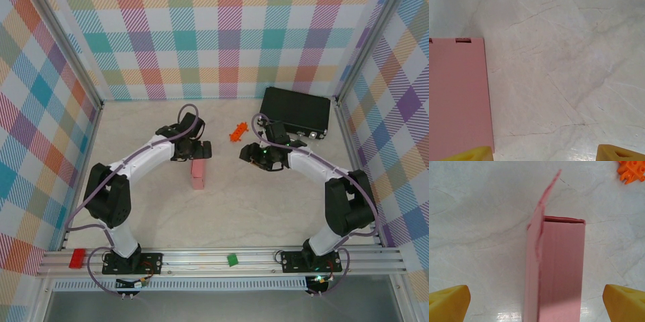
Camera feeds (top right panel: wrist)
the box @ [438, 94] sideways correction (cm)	left 11
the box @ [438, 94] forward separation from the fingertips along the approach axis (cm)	12
